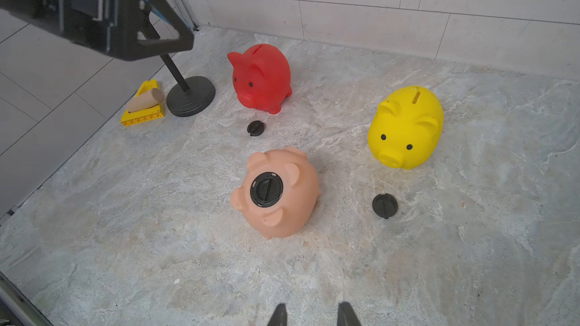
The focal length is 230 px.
Q: Someone behind the camera is looking at the yellow piggy bank at x=406, y=127. Which way should they turn their head to see the peach-pink piggy bank at x=274, y=199, left or right?
A: Left
Q: If the robot pushed the yellow piggy bank at x=406, y=127 sideways toward the peach-pink piggy bank at x=274, y=199, would it push to the left or right, as seen by the camera?
A: Left
Q: With pixel x growing to the right, is the red piggy bank at x=260, y=66's x-coordinate larger or smaller than the gripper's in the camera image?
A: Smaller
Q: Viewing this photo on a small screen that starts at the top and scrolls down, which of the peach-pink piggy bank at x=274, y=199 or the yellow piggy bank at x=406, y=127 comes into view last?
A: The peach-pink piggy bank
